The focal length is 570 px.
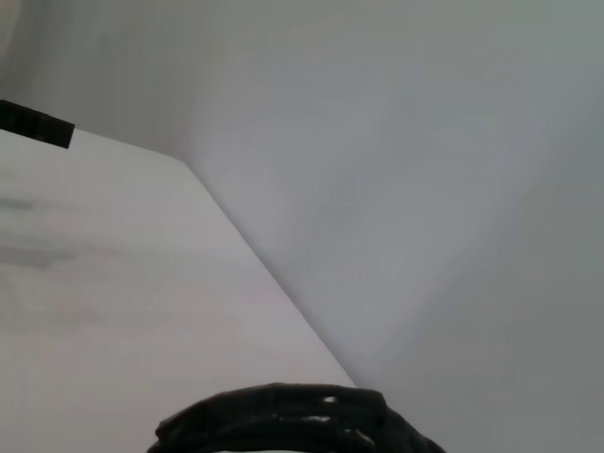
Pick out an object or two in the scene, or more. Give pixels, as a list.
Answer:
- ribbed black handle [284,424]

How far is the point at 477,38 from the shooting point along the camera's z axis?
1.574 feet

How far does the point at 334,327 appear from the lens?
559 millimetres

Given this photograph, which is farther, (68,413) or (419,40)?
(419,40)

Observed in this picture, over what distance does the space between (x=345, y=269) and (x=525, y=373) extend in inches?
7.63

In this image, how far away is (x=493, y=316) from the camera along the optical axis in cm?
44.5

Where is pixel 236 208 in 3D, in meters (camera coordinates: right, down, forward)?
(-0.088, -0.024, 0.699)

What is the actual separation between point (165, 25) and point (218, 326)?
568mm

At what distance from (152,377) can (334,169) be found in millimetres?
284

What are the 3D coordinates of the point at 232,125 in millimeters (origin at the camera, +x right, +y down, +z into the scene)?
(-96, -129, 721)

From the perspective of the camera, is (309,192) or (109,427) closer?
(109,427)

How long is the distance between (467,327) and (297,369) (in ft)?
0.48

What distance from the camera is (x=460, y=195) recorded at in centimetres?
47.7

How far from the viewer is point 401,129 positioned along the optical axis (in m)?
0.53

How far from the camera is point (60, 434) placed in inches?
12.43

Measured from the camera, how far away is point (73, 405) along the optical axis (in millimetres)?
337

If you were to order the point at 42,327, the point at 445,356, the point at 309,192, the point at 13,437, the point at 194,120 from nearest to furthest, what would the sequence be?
1. the point at 13,437
2. the point at 42,327
3. the point at 445,356
4. the point at 309,192
5. the point at 194,120

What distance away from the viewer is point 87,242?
0.49 meters
